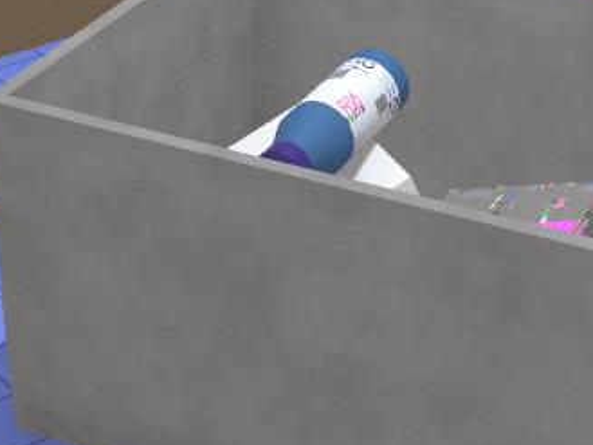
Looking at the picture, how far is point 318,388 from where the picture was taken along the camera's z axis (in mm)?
982

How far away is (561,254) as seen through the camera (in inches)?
34.36

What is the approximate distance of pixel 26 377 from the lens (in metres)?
1.08

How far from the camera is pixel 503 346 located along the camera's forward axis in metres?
0.91

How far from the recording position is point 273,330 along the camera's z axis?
3.209 ft

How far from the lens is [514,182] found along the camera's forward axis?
1.22m

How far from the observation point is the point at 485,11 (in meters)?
1.17
